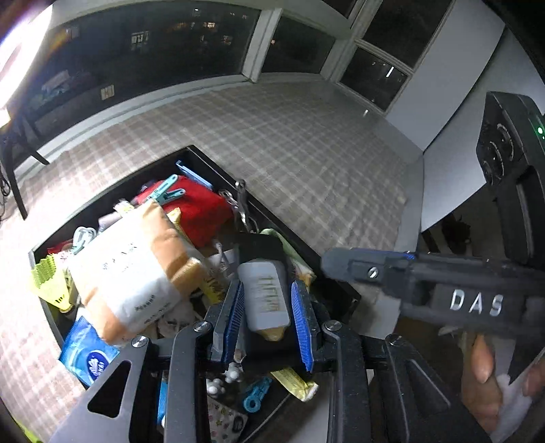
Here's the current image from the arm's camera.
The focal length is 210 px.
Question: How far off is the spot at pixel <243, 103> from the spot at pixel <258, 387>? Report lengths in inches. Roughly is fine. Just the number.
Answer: 25

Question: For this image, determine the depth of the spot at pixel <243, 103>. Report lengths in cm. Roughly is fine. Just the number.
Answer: 51

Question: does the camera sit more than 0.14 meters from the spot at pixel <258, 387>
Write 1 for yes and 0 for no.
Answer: 1

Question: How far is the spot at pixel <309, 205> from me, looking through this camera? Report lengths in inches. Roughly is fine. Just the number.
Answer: 15

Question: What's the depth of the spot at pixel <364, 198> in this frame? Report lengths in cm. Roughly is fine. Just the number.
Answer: 45

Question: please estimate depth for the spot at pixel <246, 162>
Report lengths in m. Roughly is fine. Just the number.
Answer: 0.39

